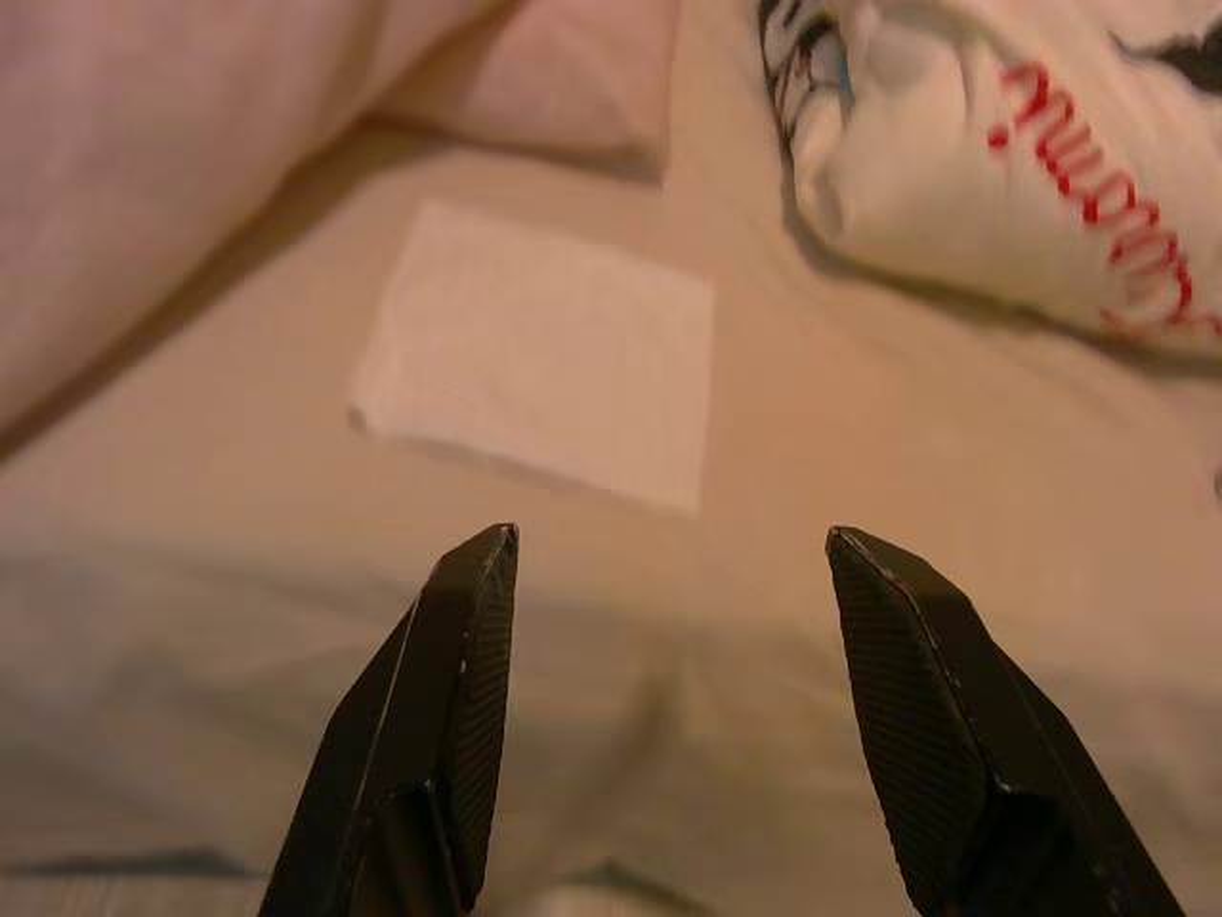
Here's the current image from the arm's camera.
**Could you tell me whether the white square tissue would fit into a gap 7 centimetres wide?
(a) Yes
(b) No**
(b)

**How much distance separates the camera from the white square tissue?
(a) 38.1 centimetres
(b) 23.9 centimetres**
(b)

